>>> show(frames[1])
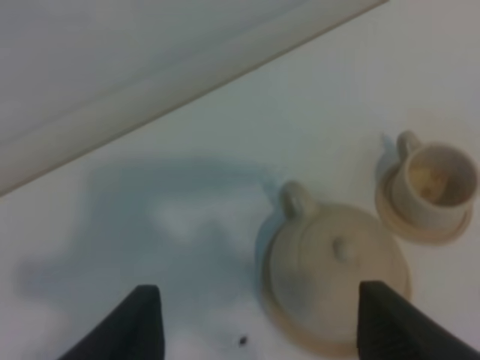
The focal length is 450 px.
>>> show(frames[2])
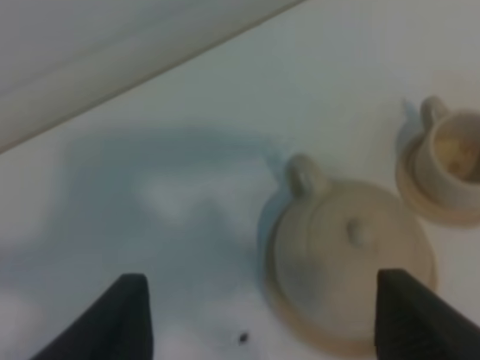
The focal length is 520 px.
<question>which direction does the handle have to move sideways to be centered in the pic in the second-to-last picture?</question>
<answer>left</answer>
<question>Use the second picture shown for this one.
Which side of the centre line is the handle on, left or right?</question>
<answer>right</answer>
